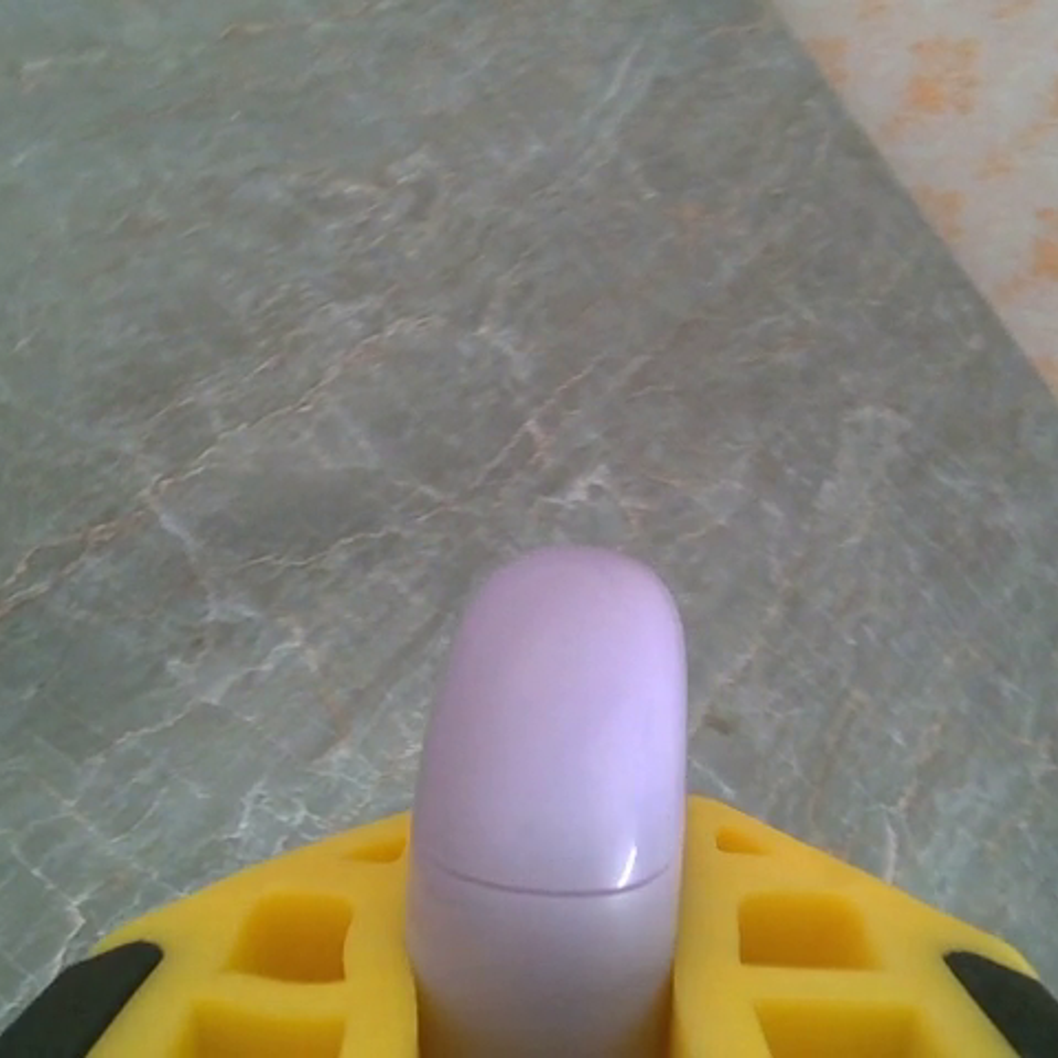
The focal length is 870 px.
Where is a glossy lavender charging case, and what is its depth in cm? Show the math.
Position in the image: (549, 799)
Endpoints: (416, 797), (685, 815)
Span in pixels = √((685 − 416)² + (815 − 797)²) = 270 px
Real span ≈ 2.0 cm
Depth = focal length × real span ÷ span in pixels = 870 × 2.0 ÷ 270 = 6.4 cm
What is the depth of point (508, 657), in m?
0.066
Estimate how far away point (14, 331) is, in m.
0.260
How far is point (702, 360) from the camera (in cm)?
39.3
